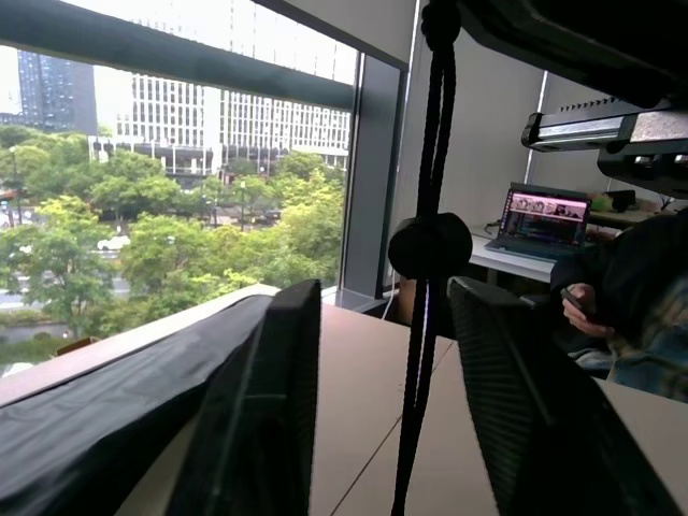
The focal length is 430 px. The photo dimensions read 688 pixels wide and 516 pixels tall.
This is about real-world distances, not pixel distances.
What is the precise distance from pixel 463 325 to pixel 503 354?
30mm

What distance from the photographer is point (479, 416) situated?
0.09 meters

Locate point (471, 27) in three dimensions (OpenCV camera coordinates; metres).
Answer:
(0.027, -0.052, 0.094)

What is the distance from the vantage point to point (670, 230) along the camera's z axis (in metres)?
0.95

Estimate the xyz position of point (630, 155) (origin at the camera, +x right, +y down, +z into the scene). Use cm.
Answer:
(6.8, -2.6, 10.4)

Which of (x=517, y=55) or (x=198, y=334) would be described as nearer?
(x=517, y=55)

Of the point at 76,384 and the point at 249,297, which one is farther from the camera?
the point at 249,297

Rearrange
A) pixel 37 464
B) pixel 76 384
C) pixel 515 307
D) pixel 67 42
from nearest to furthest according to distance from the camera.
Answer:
pixel 515 307 → pixel 37 464 → pixel 76 384 → pixel 67 42

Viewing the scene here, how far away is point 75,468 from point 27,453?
0.04 m

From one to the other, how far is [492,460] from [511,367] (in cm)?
2.2

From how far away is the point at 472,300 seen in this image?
9.6 centimetres

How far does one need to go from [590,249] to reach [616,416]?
1162mm

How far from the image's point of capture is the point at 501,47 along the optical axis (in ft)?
0.32

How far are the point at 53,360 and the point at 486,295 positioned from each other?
0.54 m

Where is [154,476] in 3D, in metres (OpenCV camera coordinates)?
(-0.157, 0.173, 0.346)

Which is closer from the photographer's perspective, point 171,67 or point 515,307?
point 515,307

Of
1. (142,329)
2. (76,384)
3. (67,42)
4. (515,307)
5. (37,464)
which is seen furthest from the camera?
(67,42)

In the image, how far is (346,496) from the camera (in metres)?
0.35

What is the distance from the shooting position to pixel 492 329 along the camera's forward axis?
0.257 ft

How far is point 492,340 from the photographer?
0.254ft

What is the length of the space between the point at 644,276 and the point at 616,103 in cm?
100.6

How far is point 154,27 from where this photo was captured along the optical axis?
40.19 inches

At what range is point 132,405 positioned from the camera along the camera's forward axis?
34.3cm
